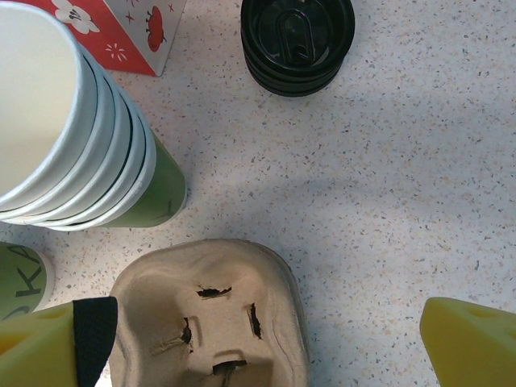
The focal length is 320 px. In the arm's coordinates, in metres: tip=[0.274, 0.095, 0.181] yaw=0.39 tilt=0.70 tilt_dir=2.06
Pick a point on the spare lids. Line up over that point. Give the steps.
Spare lids: at (297, 41)
Where the gripper would land: (275, 296)
Error right in the image ≈ 0.019 m
Error up in the image ≈ 0.192 m
Image right, in the arm's axes = (cos(yaw), sin(yaw)) = (cos(0.39), sin(0.39)) = (0.925, 0.380)
Image up, in the arm's axes = (-sin(yaw), cos(yaw)) = (-0.380, 0.925)
Move = error right * image right + error up * image up = 0.019 * (0.925, 0.380) + 0.192 * (-0.380, 0.925) = (-0.055, 0.185) m
New position = tip + move = (0.274, 0.095) + (-0.055, 0.185) = (0.219, 0.280) m
Length of the move = sqrt((-0.055)^2 + 0.185^2) = 0.193 m
Lined up before the move (within 0.02 m)? 0.193 >= 0.02, so no
